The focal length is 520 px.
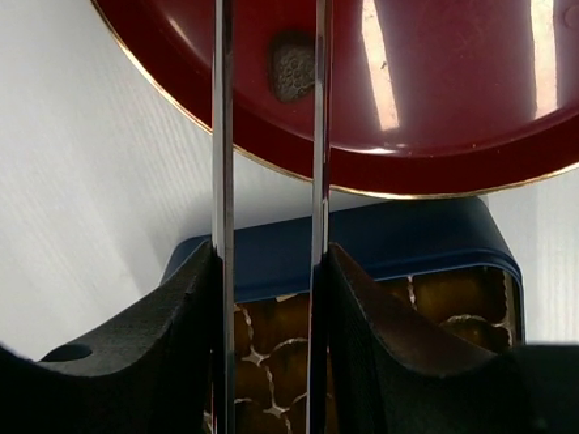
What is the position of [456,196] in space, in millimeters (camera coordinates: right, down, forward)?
(79, -10, 243)

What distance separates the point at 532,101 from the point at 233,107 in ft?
0.459

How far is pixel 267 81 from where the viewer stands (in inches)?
9.36

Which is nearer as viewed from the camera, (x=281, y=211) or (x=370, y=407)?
(x=370, y=407)

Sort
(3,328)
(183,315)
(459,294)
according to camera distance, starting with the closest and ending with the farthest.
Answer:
(183,315), (459,294), (3,328)

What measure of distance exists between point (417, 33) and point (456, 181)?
71 mm

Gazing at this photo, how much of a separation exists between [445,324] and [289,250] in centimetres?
8.7

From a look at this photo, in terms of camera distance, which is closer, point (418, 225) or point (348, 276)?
point (348, 276)

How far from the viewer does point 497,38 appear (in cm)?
22.3

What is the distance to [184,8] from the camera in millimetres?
223

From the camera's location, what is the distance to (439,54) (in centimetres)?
22.8

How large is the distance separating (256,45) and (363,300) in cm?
16.3

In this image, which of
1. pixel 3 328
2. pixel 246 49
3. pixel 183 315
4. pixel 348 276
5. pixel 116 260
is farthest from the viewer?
pixel 3 328

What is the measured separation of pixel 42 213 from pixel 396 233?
0.654 ft

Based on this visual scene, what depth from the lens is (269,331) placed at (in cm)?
28.2

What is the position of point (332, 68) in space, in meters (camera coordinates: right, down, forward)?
(0.020, -0.069, 0.234)

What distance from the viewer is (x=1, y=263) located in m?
0.315

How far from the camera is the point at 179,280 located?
11.2 centimetres

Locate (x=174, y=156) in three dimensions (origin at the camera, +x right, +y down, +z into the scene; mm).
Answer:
(-61, -32, 268)

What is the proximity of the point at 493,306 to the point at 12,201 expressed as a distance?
0.267 m

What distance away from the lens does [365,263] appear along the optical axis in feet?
0.781

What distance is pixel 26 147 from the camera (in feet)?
0.884

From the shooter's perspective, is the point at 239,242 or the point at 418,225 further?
the point at 239,242
